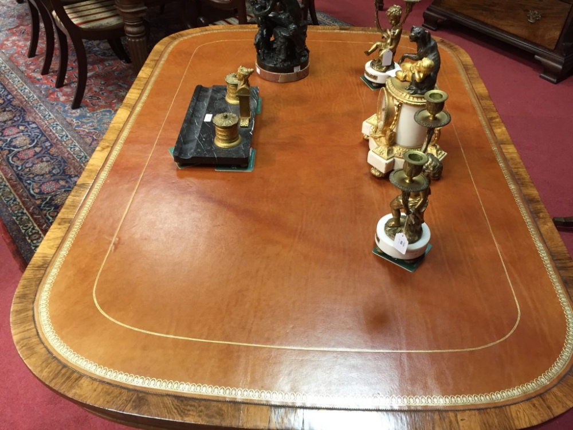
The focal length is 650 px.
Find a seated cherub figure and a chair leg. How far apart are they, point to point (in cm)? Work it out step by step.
Seated cherub figure: at (415, 70), depth ≈ 171.0 cm
Chair leg: at (80, 71), depth ≈ 320.0 cm
Gap across the image ≈ 138.9 cm
Depth gap = 320.0 - 171.0 = 149.0 cm
Straight-line distance = √(gap across the image² + depth gap²) = √(138.9² + 149.0²) = 203.7 cm
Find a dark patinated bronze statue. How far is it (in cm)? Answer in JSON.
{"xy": [421, 56], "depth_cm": 177.8}
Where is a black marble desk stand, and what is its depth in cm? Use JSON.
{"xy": [204, 130], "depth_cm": 192.7}
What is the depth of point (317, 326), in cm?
148.8
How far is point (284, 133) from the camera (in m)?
1.983
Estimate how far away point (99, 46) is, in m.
3.840
